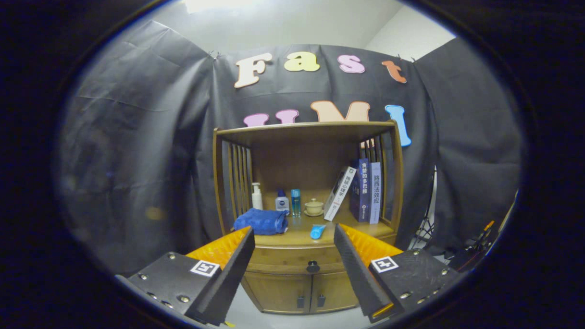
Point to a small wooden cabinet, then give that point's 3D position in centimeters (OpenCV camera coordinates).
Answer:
[306,277], at (4.4, 41.3, 37.6)

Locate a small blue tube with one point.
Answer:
(317, 231)

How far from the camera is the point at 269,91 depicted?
837 millimetres

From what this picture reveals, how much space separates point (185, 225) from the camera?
61.0 cm

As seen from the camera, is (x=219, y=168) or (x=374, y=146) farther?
(x=374, y=146)

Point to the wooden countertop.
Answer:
(298, 236)

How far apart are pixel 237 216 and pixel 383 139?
0.62 metres

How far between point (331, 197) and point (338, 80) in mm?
791

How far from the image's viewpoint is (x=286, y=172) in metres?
0.76

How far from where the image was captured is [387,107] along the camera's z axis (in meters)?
0.79

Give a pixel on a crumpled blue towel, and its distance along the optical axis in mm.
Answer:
[262, 221], 471 mm

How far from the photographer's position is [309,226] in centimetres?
53.8

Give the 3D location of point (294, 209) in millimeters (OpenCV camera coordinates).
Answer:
(8, 229, 672)

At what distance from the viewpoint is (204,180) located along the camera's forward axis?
0.76m

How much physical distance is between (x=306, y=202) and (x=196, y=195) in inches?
23.26

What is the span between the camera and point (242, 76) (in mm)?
853

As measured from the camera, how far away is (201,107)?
763mm

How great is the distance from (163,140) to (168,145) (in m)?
0.04

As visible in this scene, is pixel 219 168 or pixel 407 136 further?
pixel 407 136

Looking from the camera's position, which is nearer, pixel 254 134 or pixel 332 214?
pixel 254 134

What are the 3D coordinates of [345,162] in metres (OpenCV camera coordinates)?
(0.260, -0.014, 0.738)
